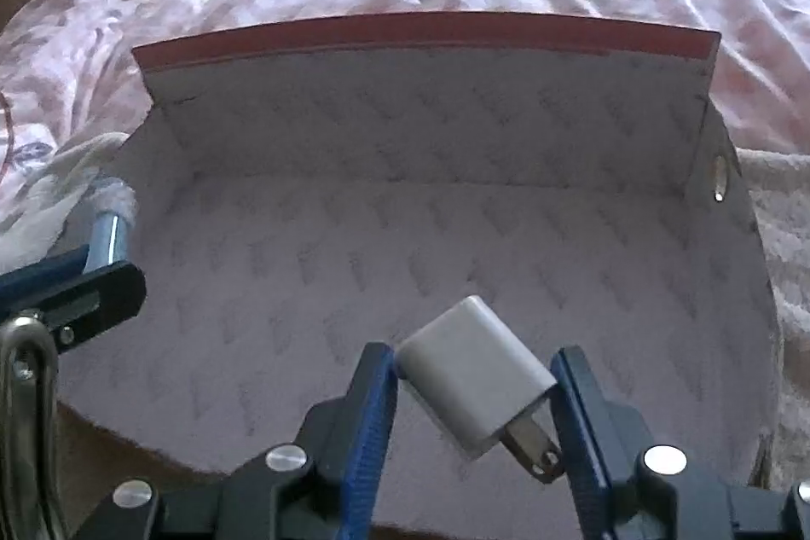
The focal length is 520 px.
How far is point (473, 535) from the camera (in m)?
0.143
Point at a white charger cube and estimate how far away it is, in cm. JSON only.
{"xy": [464, 364], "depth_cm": 10.9}
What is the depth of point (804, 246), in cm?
20.6
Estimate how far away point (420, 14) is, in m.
0.189
